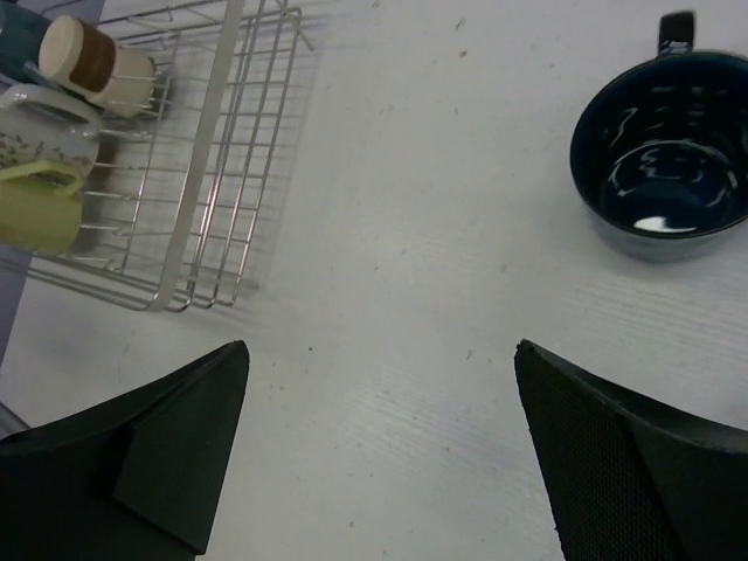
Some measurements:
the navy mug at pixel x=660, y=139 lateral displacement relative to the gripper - 6.4 inches right
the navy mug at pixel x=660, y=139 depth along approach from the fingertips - 6.0 inches
